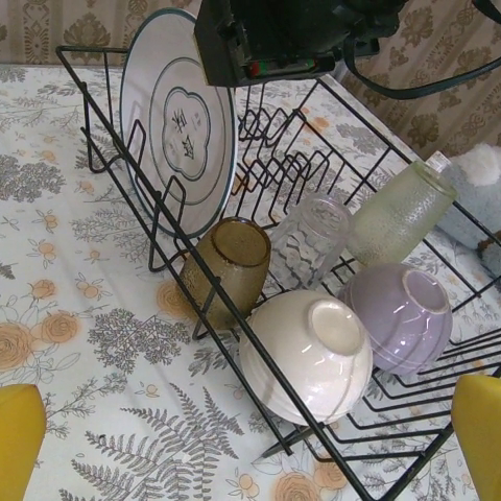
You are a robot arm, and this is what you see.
Before grasping, the arm should get the pale-green cup @ column 401, row 214 into the image centre. Should the camera yaw left or right? -> Right
To drag the pale-green cup @ column 401, row 214 away from the amber-brown cup @ column 225, row 266, should I pull it leftward in the picture? -> No
Is a left pan the correct fix for the lilac bowl @ column 401, row 313 being off-centre? -> No
